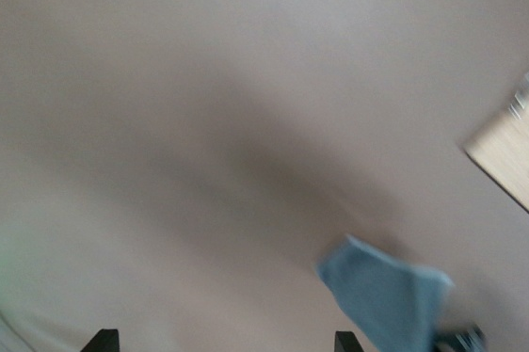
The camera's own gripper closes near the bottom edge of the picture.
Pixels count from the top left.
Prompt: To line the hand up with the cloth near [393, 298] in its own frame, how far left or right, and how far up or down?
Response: 0.205 m to the right, 0.102 m down

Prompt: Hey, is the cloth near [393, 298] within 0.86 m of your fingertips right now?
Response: Yes

